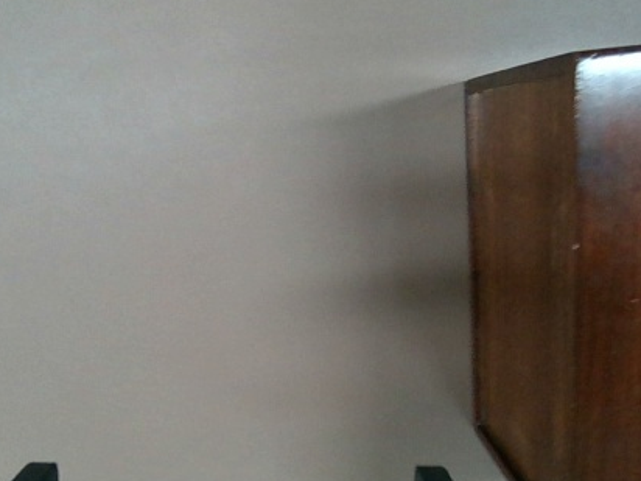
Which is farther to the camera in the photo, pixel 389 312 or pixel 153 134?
pixel 389 312

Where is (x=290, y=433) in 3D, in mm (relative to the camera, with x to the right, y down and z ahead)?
(-32, 201, 617)

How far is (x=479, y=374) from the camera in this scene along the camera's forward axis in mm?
601

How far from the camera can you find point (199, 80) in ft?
1.813

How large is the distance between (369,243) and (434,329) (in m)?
0.110

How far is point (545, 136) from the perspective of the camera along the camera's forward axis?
0.414 meters

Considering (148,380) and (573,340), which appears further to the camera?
(148,380)

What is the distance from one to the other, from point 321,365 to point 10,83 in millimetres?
400

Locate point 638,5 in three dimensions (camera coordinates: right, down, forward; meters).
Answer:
(0.283, -0.210, 0.570)

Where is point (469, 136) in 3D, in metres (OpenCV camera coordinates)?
(0.135, -0.095, 0.569)

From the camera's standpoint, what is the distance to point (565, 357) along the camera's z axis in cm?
40.6

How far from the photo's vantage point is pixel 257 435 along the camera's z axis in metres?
0.615

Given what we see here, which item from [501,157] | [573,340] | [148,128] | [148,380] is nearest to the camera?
[573,340]

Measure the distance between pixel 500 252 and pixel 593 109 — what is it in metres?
0.175

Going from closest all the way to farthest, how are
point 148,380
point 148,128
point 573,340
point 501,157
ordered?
point 573,340 < point 501,157 < point 148,128 < point 148,380

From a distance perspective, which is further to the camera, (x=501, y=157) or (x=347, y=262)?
(x=347, y=262)

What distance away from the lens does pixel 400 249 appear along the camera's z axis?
1.942ft

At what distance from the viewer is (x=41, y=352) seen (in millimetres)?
584

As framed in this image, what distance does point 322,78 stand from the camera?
560 millimetres

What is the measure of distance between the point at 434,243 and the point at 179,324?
26.2cm

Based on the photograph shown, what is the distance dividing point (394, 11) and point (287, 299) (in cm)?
28.3

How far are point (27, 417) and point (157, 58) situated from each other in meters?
0.386

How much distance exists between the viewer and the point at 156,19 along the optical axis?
0.541 m
